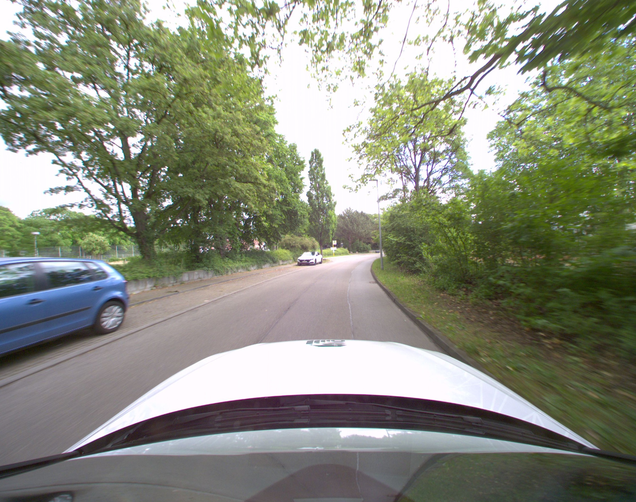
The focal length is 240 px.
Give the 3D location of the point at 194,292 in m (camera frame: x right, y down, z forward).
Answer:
(-4.78, 1.58, 8.89)

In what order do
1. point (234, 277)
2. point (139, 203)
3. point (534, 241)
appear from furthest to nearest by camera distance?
point (234, 277)
point (139, 203)
point (534, 241)

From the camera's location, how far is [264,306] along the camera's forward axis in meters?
6.58

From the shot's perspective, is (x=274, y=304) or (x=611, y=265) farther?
(x=274, y=304)

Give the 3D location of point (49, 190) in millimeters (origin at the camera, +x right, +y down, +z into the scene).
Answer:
(-9552, -2031, 8319)

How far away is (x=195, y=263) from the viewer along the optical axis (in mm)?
13301

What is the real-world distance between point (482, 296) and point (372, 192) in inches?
238

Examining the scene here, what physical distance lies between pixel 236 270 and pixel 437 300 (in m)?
13.4

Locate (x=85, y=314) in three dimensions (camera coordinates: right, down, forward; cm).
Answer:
(-400, 109, 402)

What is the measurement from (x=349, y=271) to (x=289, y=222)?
753 centimetres

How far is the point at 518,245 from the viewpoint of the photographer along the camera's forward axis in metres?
5.12

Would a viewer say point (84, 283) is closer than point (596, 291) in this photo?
No

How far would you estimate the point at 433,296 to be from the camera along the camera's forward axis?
21.1ft

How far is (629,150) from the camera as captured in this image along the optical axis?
2.71 meters

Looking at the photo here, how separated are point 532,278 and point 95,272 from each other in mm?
7974

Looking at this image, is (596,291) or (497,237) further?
(497,237)

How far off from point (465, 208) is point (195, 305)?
27.6 ft

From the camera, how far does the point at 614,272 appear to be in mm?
3414

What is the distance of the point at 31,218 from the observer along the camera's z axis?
78.0 m

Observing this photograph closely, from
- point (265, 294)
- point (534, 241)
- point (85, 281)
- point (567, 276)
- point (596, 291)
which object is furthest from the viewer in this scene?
point (265, 294)

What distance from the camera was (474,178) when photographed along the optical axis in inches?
264

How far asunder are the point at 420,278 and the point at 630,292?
672 centimetres

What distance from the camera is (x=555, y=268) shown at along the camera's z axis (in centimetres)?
359
